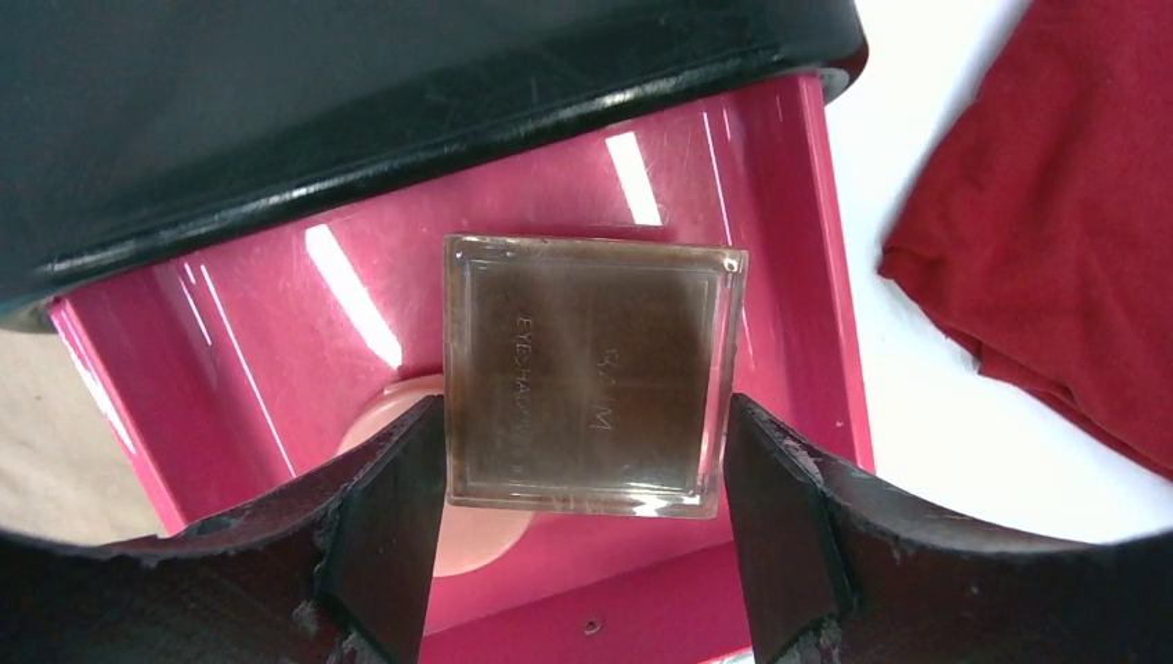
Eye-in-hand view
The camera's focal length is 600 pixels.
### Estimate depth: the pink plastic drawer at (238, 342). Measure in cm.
Around 15.8 cm.

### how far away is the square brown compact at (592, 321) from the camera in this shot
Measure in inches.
5.3 in, roughly.

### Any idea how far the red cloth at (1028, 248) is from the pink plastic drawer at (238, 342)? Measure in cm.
I get 33.1 cm.

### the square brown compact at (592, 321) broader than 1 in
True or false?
true

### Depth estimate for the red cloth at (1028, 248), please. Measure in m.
Its depth is about 0.284 m.

